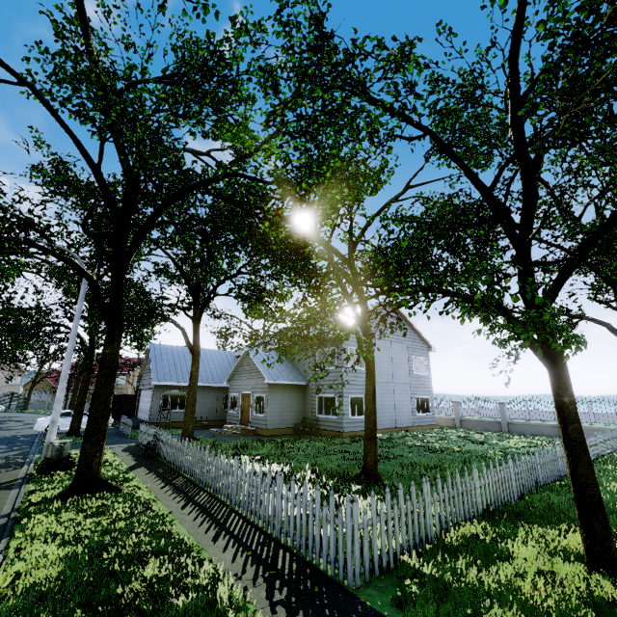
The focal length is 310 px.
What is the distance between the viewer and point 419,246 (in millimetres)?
8867

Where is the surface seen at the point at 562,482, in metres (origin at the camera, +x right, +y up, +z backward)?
(8.15, -5.58, -9.90)

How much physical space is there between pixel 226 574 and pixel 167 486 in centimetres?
564

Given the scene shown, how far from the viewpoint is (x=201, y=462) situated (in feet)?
31.2

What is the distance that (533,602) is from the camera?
13.3ft

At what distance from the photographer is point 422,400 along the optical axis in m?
23.8

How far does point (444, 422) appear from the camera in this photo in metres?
25.1

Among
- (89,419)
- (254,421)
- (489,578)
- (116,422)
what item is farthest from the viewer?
(116,422)

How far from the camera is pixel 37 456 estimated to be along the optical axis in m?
13.9

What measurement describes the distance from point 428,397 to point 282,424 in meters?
11.9

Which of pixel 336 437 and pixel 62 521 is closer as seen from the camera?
pixel 62 521

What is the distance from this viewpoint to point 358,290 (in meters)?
11.3

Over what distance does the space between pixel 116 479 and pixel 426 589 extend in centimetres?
952

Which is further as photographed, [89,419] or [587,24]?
[89,419]

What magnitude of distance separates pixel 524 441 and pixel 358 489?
45.8 feet

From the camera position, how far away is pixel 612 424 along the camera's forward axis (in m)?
34.6

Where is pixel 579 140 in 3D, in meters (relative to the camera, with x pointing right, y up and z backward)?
(4.08, 2.53, -4.63)

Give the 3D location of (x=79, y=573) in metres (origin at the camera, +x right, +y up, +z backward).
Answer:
(-3.49, -4.03, -4.70)

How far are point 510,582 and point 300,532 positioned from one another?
3.23 metres

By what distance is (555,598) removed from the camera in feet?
13.3

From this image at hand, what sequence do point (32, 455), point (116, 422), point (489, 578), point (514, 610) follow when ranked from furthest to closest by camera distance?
point (116, 422) → point (32, 455) → point (489, 578) → point (514, 610)

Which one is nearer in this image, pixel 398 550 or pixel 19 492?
pixel 398 550

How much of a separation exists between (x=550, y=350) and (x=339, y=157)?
7.12 metres
